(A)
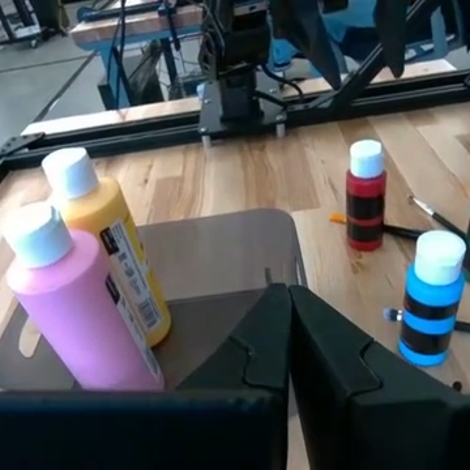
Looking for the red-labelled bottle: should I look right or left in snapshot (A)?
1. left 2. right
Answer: 2.
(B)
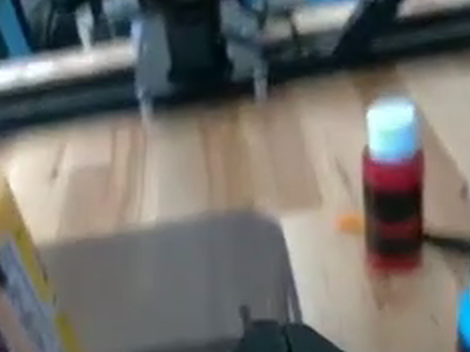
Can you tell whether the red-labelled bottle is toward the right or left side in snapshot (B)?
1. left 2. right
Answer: 2.
